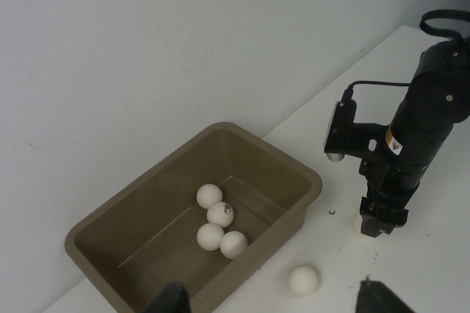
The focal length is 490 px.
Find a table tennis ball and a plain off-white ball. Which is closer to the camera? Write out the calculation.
Table tennis ball: at (211, 232), depth ≈ 69.5 cm
Plain off-white ball: at (303, 280), depth ≈ 62.5 cm
Compare the depths: 62.5 < 69.5
Answer: plain off-white ball
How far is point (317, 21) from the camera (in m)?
0.826
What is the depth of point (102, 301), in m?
0.698
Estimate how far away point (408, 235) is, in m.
0.681
